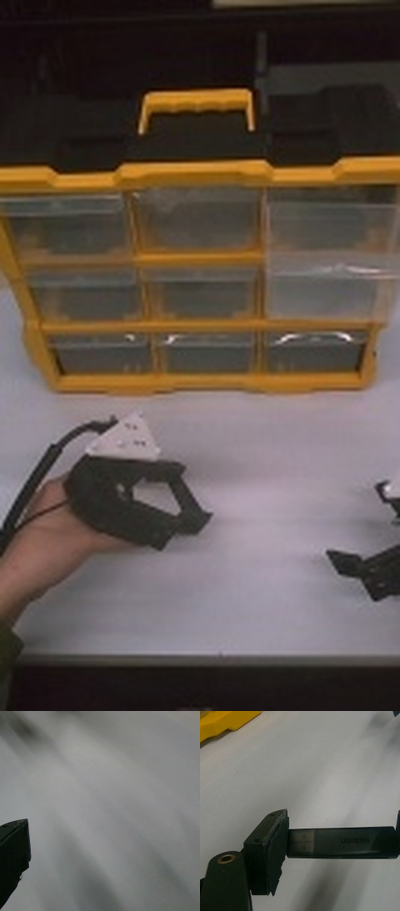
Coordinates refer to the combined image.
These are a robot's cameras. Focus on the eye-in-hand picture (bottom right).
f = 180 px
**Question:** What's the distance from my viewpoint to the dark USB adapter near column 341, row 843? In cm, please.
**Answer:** 8.9 cm

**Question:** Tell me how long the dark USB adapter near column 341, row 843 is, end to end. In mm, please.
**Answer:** 54 mm

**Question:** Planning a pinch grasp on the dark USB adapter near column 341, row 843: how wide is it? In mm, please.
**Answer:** 15 mm

